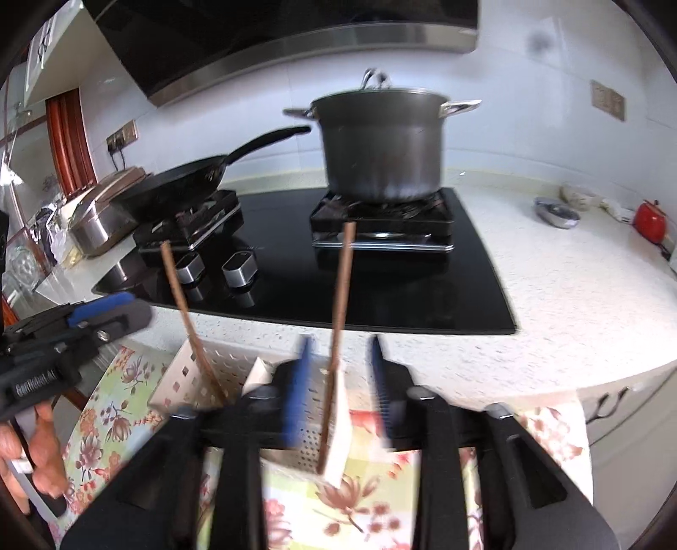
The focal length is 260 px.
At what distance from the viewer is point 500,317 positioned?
0.245 metres

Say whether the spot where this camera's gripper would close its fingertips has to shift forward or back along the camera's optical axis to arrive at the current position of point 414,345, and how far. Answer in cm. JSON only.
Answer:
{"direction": "forward", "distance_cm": 11.3}

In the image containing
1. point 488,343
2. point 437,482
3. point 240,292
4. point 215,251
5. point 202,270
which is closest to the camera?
point 437,482

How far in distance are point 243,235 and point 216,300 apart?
0.611ft

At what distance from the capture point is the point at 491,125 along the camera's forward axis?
50.5cm

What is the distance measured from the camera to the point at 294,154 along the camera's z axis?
67.4 centimetres

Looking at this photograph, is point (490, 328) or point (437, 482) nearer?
point (437, 482)

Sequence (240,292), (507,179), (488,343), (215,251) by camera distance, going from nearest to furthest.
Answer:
(488,343) → (240,292) → (215,251) → (507,179)

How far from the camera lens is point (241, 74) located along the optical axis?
520 mm

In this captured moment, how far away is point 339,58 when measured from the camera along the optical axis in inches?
18.90

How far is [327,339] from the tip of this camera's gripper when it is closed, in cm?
13.3

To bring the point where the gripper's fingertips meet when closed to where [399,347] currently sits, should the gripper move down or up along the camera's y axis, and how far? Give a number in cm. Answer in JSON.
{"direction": "down", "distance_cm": 2.9}

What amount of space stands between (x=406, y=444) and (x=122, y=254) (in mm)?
780

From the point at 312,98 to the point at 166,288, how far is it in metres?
0.569

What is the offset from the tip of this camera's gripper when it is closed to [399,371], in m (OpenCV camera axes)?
(0.022, 0.000, -0.033)

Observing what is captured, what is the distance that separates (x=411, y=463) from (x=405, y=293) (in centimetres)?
19.6

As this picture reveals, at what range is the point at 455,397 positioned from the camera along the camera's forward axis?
0.624 ft

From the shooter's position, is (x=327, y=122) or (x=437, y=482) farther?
(x=327, y=122)

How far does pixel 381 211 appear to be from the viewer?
0.360 meters

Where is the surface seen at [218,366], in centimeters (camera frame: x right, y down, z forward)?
(-11.8, 8.4, 22.4)

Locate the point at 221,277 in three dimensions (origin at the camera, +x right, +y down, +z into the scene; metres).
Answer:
(-0.179, -0.004, 0.365)

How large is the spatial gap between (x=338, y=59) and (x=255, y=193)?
0.437 metres

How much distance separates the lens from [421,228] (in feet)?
1.119

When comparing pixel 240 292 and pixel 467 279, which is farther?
pixel 240 292

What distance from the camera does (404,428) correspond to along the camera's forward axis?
0.071 m

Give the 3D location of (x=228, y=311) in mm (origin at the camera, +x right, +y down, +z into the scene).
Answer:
(-140, 40, 304)

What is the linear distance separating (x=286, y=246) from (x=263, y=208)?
212 millimetres
